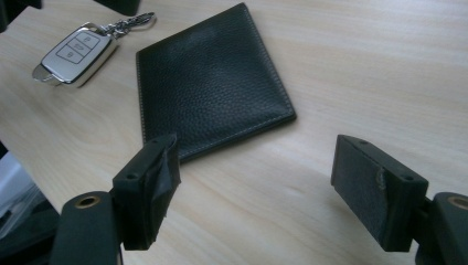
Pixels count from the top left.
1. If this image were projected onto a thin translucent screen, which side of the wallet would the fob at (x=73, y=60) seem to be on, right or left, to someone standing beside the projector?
left
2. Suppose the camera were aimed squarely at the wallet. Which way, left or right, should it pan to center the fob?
left
